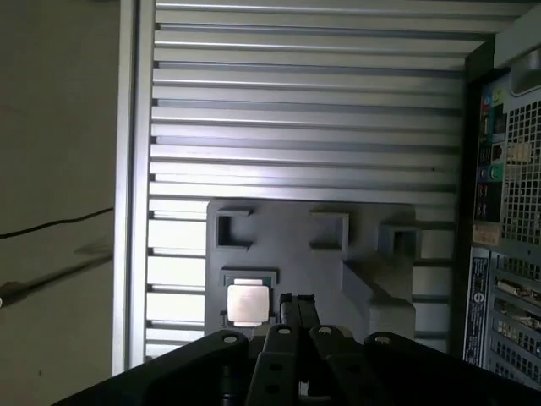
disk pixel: Not in this picture.
grey fixture plate position in the image: (279, 224)
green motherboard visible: 0.
camera depth of the cpu located at (247, 304): 0.337 meters.
